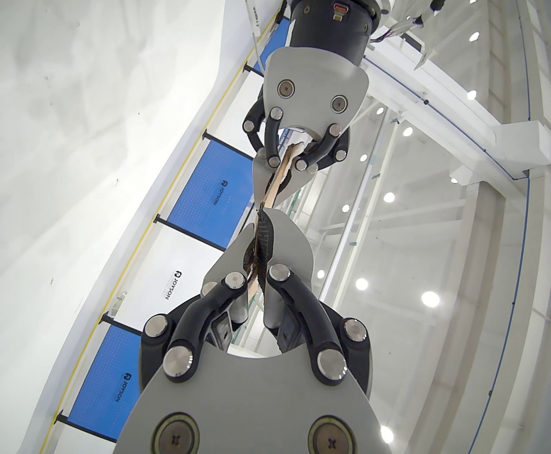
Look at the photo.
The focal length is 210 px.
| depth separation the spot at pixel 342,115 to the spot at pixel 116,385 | 2.36 m |
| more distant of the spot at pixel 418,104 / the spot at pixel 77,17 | The spot at pixel 418,104 |
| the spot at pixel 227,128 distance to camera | 3.04 m |
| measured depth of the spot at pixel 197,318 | 0.07 m |
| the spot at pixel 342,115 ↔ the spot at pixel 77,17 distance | 0.23 m |
